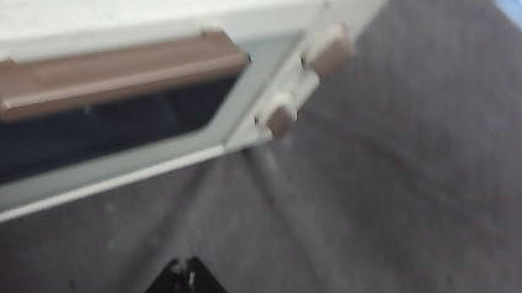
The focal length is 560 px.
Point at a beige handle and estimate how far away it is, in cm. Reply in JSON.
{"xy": [21, 90], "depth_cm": 23.6}
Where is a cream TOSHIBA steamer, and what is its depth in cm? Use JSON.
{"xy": [30, 29], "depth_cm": 24.1}
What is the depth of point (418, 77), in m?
0.70
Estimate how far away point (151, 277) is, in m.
0.42
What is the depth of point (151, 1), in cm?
27.9
